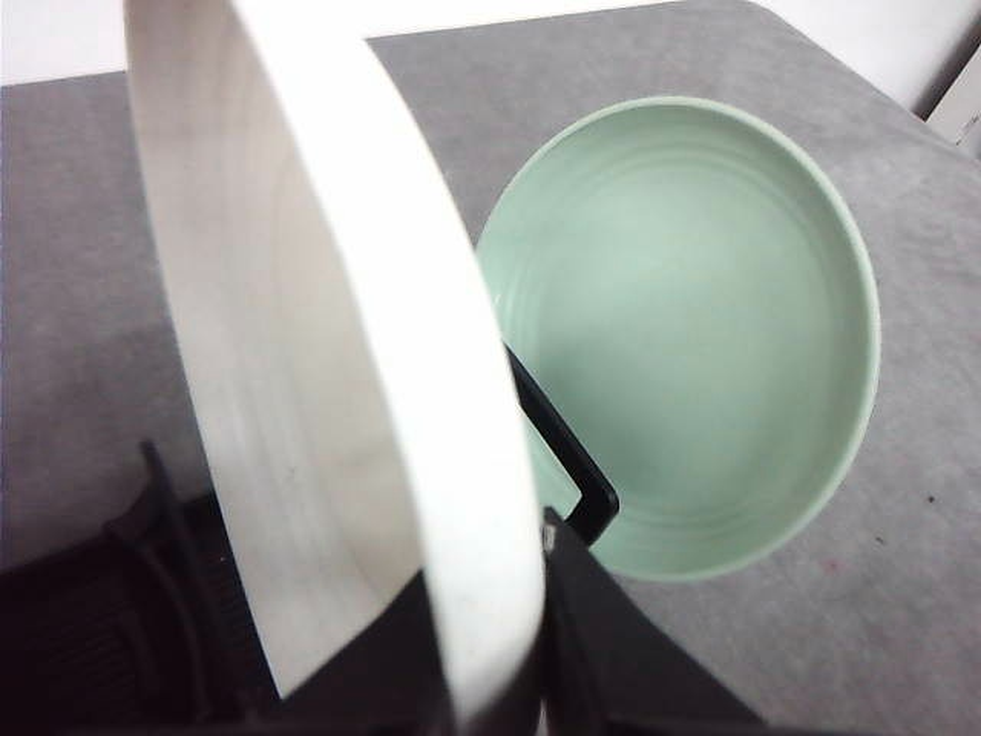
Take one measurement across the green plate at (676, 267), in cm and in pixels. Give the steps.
Real span: about 18.7 cm
Edges: (607, 110), (789, 537)
Span in the image = sqrt((789 - 607)^2 + (537 - 110)^2) = 464 px
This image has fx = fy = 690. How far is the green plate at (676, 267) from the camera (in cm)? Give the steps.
Distance = focal length * real span / span in the image = 690 * 18.7 / 464 = 27.8 cm
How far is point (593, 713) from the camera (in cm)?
7.3
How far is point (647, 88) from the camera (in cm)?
64.0
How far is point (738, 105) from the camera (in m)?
0.651
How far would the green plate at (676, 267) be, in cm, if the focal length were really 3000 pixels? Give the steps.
Distance = focal length * real span / span in the image = 3000 * 18.7 / 464 = 120.9 cm
